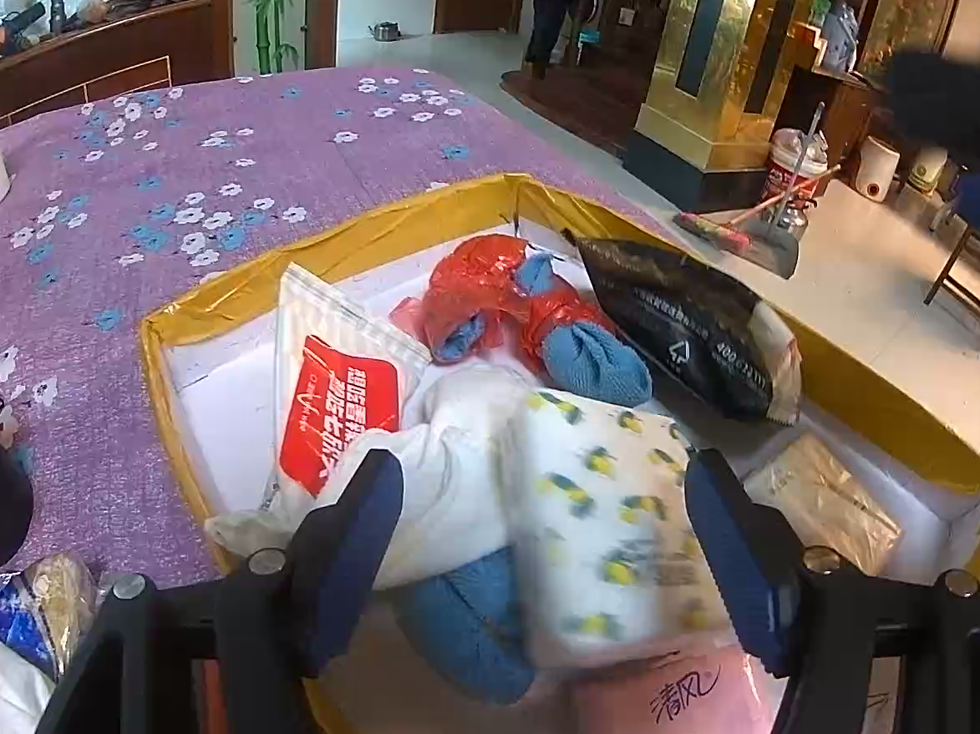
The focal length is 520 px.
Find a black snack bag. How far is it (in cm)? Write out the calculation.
Position in the image: (689, 328)
Edge pixels: (658, 364), (729, 275)
Size in pixels = √((729 − 658)² + (364 − 275)²) = 114 px
Real size ≈ 4.8 cm
Distance = focal length × real size ÷ size in pixels = 520 × 4.8 ÷ 114 = 21.9 cm
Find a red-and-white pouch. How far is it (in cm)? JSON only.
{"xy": [338, 395], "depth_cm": 16.5}
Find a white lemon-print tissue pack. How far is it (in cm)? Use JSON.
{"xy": [606, 528], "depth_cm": 11.7}
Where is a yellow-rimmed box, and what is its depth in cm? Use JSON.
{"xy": [413, 228], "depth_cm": 26.2}
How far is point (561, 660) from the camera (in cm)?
10.0
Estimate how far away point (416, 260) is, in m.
0.269
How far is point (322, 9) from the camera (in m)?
0.974
